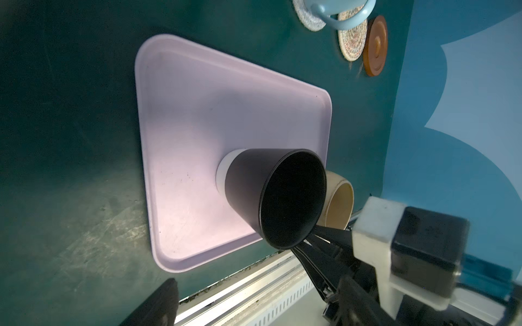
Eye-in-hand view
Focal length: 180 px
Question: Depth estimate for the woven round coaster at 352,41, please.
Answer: about 34.9 cm

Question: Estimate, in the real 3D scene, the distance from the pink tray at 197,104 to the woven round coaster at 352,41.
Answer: about 33.7 cm

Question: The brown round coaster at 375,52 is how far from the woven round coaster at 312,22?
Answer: about 23.3 cm

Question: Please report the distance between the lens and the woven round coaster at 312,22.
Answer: about 27.3 cm

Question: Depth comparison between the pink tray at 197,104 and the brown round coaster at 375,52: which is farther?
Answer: the brown round coaster

